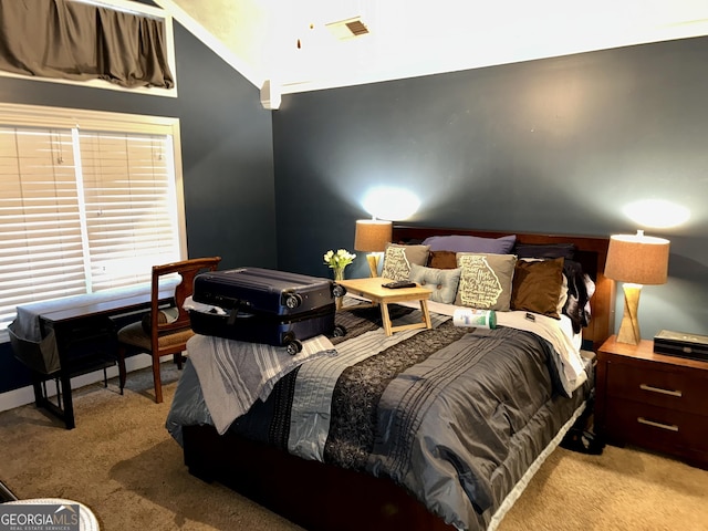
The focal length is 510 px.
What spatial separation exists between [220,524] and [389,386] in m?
1.01

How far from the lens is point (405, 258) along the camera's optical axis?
338 cm

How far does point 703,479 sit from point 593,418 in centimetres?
58

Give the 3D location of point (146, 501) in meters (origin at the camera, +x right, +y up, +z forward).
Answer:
(-0.98, -1.12, 2.39)

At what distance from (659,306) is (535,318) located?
86 cm

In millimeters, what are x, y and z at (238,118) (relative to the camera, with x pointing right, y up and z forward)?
(-1050, 1331, 4602)

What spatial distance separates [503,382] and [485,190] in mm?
1826

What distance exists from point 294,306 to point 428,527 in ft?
3.34

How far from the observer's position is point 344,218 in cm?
456

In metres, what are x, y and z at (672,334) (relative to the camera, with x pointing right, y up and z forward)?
(1.76, -0.38, 2.80)

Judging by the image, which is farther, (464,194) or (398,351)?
(464,194)

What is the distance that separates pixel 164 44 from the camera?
3922 mm

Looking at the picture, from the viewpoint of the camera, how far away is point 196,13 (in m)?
4.04

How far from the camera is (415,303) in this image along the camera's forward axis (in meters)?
3.15

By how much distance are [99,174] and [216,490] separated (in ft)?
8.23

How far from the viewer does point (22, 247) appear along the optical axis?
3.40 m

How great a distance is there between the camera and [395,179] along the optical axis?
4160 millimetres

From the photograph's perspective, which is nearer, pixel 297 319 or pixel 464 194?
pixel 297 319

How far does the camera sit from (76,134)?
359 cm

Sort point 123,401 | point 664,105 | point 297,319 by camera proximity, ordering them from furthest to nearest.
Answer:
1. point 123,401
2. point 664,105
3. point 297,319

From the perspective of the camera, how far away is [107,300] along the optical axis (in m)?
3.40

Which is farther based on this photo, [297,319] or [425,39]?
[425,39]

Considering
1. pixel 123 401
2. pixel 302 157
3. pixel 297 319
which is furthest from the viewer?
pixel 302 157
